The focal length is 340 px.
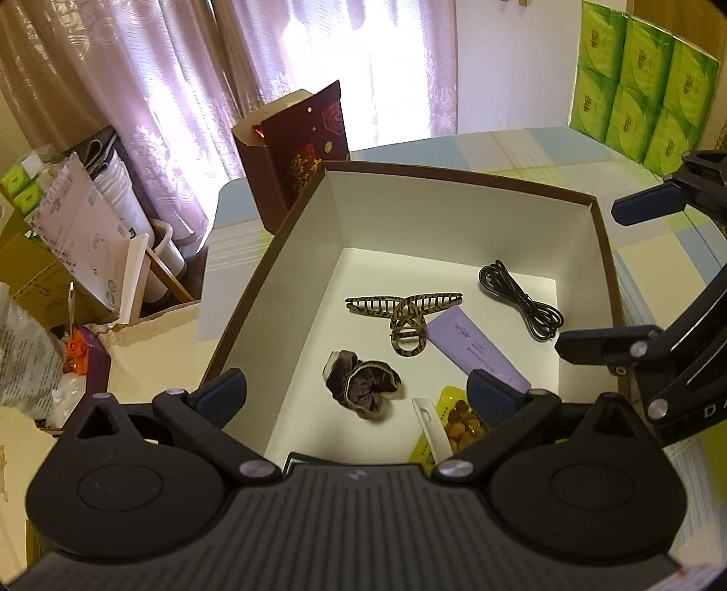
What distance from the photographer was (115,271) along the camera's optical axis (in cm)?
87.1

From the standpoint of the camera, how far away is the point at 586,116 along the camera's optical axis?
450mm

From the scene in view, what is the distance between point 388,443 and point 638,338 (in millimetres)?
210

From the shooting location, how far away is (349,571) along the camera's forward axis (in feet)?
0.116

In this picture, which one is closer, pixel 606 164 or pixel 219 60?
pixel 606 164

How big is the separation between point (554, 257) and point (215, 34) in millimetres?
1230

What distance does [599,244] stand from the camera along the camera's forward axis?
0.210 m

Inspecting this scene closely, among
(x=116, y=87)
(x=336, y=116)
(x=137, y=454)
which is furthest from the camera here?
(x=116, y=87)

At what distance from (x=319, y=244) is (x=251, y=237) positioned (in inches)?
5.70

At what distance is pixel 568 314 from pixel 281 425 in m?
0.277

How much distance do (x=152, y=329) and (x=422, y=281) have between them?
671 millimetres

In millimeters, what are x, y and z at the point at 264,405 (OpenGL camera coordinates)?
(-73, -93, -251)

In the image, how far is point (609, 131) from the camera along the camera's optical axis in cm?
43.2

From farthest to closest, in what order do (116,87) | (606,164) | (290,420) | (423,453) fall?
1. (116,87)
2. (606,164)
3. (290,420)
4. (423,453)

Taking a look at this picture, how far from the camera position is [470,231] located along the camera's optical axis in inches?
12.01

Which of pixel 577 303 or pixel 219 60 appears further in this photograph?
pixel 219 60

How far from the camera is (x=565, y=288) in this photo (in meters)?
0.283

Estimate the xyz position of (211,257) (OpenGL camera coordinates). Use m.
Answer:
(-0.187, 0.041, -0.407)

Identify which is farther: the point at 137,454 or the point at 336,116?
the point at 336,116

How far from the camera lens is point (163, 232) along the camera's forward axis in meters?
1.332

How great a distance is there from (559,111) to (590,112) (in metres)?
0.271

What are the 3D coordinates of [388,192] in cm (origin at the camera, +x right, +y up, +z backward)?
(2.9, 8.7, -29.6)

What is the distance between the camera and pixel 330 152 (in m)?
0.330
